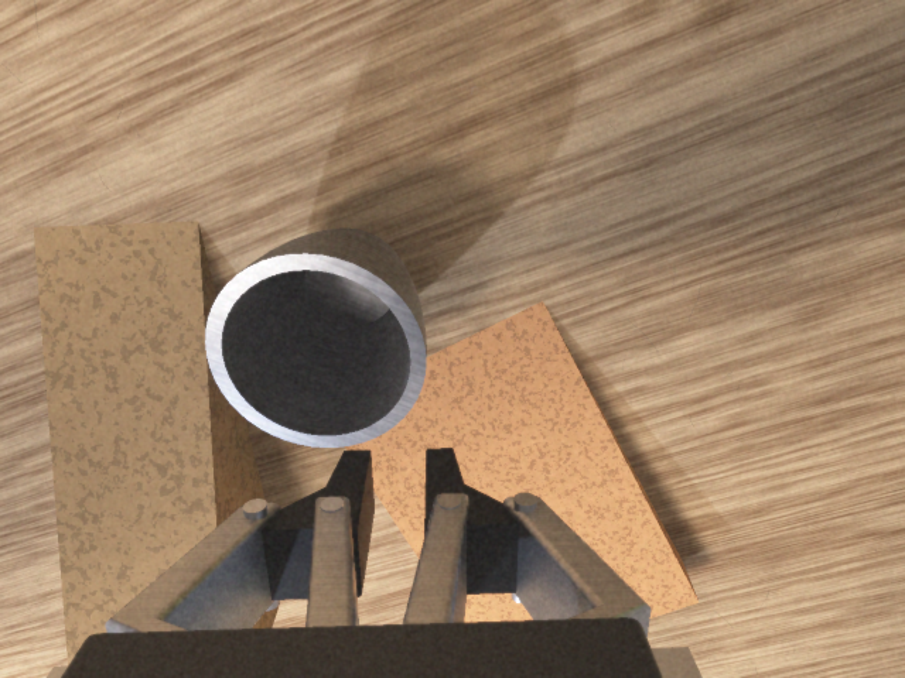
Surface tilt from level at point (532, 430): 8°
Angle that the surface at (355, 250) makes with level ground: 84°
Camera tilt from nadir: 27°
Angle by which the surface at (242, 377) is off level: 87°
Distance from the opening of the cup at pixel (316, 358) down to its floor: 6cm
